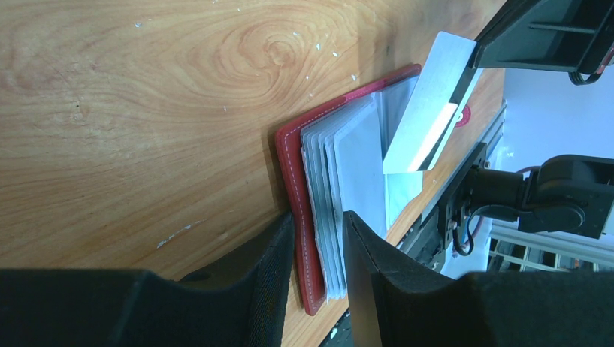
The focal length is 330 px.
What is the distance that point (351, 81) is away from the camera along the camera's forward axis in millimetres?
176

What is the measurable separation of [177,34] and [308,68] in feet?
0.207

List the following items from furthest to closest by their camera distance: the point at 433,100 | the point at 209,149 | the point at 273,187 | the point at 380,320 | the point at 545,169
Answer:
the point at 545,169 > the point at 433,100 > the point at 273,187 > the point at 209,149 > the point at 380,320

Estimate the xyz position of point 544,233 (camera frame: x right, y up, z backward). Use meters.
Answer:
(0.487, -0.122, -0.643)

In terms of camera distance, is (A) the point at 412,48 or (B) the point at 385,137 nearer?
(B) the point at 385,137

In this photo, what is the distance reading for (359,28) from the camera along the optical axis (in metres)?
0.174

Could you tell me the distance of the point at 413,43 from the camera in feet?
0.759

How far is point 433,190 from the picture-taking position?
329mm

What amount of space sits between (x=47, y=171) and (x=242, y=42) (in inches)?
2.81

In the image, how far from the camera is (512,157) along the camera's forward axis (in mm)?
676

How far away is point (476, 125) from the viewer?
446 millimetres

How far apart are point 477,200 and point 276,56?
356 mm

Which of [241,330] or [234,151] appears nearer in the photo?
[241,330]

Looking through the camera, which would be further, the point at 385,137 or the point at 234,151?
the point at 385,137

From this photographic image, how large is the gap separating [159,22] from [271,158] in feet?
0.209

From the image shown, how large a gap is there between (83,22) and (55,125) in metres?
0.026

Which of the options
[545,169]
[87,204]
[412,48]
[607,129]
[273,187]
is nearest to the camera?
[87,204]

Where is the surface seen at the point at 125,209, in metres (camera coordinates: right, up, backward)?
(-0.052, -0.010, -0.094)

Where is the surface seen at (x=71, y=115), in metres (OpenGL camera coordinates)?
(-0.058, 0.014, -0.080)

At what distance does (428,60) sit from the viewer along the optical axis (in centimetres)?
17.1

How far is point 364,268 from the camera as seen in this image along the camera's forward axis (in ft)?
0.277

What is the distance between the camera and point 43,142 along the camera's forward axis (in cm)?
7.7

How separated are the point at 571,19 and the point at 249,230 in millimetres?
224
